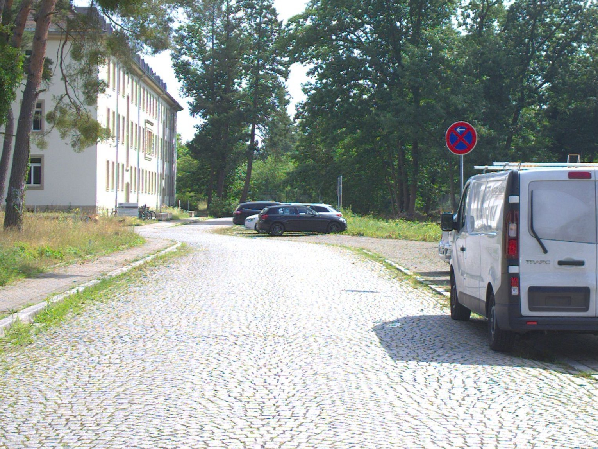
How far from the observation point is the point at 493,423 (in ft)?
29.5

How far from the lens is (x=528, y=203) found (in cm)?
1340

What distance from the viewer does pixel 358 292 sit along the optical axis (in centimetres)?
2096

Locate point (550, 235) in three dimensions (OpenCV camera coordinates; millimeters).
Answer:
(2511, 109, 13359)

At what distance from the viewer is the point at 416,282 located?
82.0 ft

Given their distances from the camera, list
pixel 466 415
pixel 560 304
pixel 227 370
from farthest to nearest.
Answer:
1. pixel 560 304
2. pixel 227 370
3. pixel 466 415

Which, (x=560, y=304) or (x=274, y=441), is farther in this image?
(x=560, y=304)

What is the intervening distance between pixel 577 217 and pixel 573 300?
84 cm

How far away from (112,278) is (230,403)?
47.7ft

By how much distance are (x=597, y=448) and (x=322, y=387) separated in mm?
2671

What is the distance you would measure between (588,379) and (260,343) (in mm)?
3411

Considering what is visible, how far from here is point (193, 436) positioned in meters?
8.38

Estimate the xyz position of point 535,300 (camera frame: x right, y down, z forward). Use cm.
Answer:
(236, 75, 1337)

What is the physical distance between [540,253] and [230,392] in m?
4.57

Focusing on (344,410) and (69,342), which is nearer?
(344,410)

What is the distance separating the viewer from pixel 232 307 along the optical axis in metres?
18.1

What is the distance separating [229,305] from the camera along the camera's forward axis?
18225 millimetres

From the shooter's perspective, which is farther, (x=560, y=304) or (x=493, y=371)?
(x=560, y=304)

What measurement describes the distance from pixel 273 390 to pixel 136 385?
3.80ft

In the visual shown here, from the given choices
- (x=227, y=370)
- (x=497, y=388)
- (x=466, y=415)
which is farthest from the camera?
(x=227, y=370)

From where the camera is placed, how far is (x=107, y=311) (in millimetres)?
17637

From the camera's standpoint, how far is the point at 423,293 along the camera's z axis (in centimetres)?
2190

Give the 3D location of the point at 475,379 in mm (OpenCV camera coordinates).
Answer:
(1475, 1285, 11185)
